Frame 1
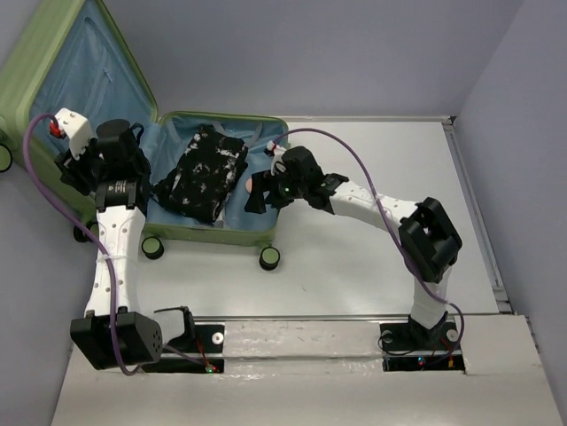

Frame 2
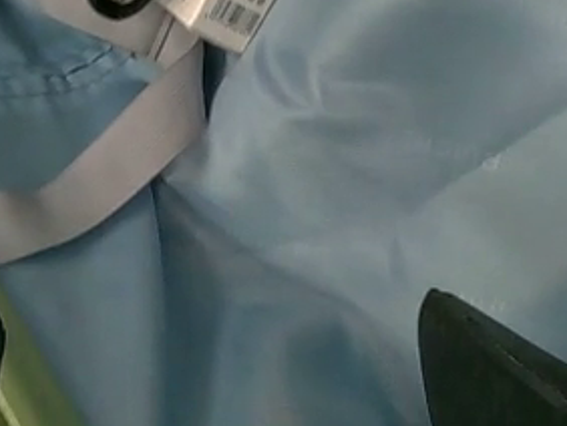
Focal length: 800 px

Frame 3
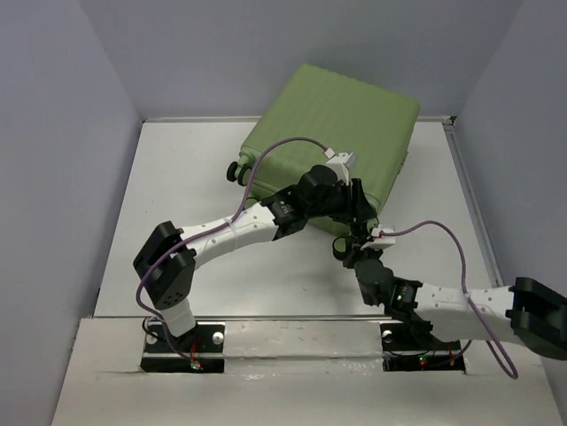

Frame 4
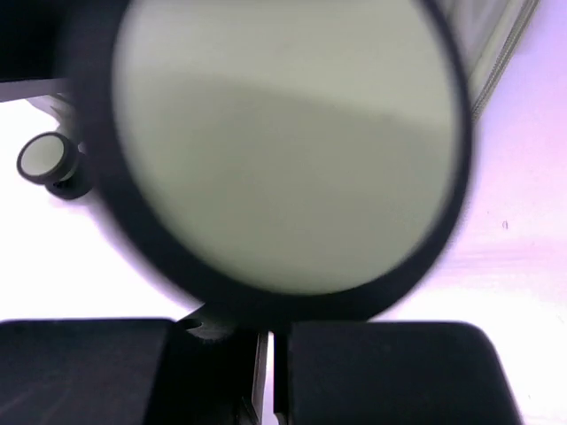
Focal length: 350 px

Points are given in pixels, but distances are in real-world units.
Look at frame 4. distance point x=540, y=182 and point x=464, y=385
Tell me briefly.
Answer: Straight line: 0.265 m.
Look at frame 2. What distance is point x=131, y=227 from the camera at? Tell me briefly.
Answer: About 0.274 m.
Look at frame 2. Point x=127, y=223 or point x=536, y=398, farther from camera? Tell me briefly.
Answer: Point x=127, y=223, I'd say.
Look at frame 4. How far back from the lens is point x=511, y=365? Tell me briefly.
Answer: It's about 0.191 m away.
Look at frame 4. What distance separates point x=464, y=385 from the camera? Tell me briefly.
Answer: Maybe 0.031 m.
